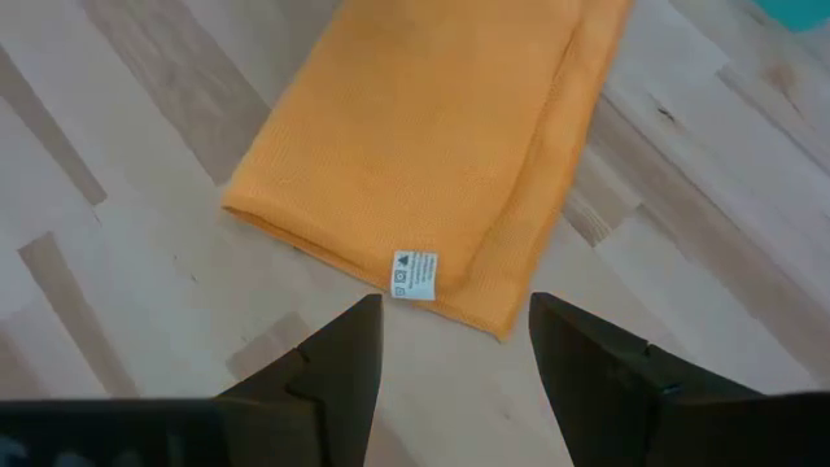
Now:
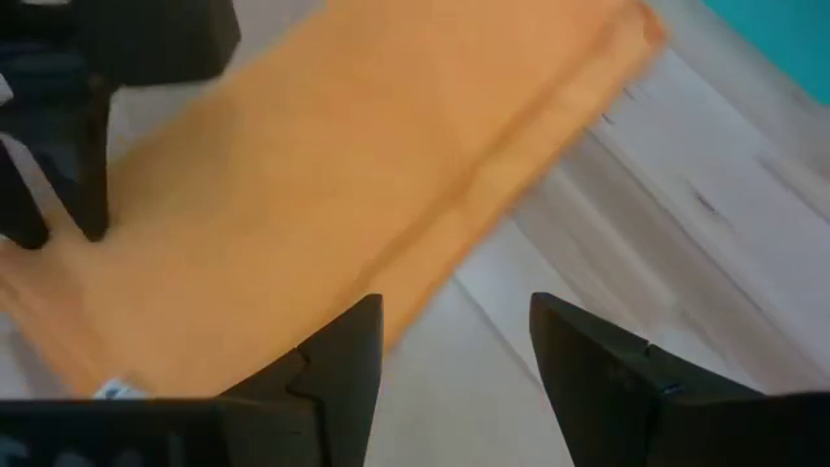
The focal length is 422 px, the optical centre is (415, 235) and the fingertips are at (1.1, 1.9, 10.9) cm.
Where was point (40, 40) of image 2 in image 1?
out of view
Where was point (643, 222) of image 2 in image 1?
[611, 135]
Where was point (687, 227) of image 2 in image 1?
[651, 138]
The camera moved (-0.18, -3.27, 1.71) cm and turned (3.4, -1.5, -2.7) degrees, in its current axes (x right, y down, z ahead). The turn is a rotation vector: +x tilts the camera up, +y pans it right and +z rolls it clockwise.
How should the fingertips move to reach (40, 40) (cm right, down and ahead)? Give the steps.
Same point in image 1: out of view, so can't triangulate
Estimated depth ≈ 15.2 cm
Right of the camera = (x - centre x) * depth / focal length = (40 - 415) * 15.2 / 422 = -13.5 cm
Down from the camera = (y - centre y) * depth / focal length = (40 - 235) * 15.2 / 422 = -7.0 cm
Offset = (right, down, depth) - fingertips = (-13.5, -7.0, 15.2) - (1.1, 1.9, 10.9) = (-14.6, -8.9, 4.3) cm
Would the fingertips close on that exact spot? no
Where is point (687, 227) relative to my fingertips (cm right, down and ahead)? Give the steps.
Same point in image 1: (651, 138)
Lens distortion: small
Without the rotation = (651, 138) rotated by (-3.4, 1.5, 2.7) degrees = (667, 174)
Shift in y = 174 - 227 = -53 px
Pixels from centre = 174 - 235 = -61 px
Depth = (focal length * move down - pixels from centre * move ahead) / shift = (422 * (-3.27) - (-61) * 1.71) / (-53) = (-1379.94 - (-104.31)) / (-53) = -1275.63 / (-53) = 24.1 cm
Right of the camera ≈ 15.7 cm
Down from the camera ≈ -0.5 cm
Offset = (right, down, depth) - fingertips = (15.7, -0.5, 24.1) - (1.1, 1.9, 10.9) = (14.6, -2.4, 13.2) cm
Would the fingertips close on that exact spot? no
